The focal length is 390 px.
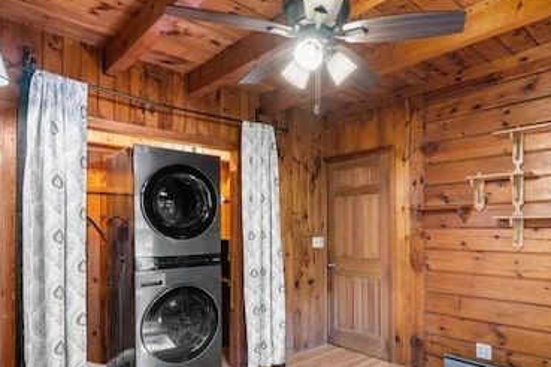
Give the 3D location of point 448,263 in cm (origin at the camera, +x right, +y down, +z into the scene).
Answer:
(151, 69, 315)

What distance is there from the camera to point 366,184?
3908mm

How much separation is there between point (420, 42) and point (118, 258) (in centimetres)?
274

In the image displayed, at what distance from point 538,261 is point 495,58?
1573 mm

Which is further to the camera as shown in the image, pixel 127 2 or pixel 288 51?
pixel 127 2

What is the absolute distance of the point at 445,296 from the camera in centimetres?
314

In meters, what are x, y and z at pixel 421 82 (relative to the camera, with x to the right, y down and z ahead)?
(1.31, -0.88, 3.39)

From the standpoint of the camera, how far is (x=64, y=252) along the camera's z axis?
2.61 m

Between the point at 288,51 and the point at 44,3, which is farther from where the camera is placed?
the point at 44,3

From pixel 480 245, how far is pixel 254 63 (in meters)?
2.23

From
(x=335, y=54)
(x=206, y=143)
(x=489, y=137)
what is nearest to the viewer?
(x=335, y=54)

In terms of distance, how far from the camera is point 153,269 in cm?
291

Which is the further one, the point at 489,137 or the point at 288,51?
the point at 489,137

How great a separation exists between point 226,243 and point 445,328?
2.29 meters

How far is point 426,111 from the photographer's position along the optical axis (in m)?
3.45

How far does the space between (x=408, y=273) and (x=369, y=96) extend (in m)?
1.74

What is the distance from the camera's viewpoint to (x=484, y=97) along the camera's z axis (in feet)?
9.99

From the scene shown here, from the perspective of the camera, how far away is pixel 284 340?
11.3 ft

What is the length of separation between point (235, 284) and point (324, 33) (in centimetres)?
254

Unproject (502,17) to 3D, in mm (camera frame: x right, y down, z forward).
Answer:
(1289, -930, 2152)

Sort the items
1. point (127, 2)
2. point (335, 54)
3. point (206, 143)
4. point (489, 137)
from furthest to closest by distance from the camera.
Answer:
point (206, 143)
point (489, 137)
point (127, 2)
point (335, 54)

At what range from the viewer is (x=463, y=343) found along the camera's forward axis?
2.96 metres

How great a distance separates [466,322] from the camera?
9.73ft
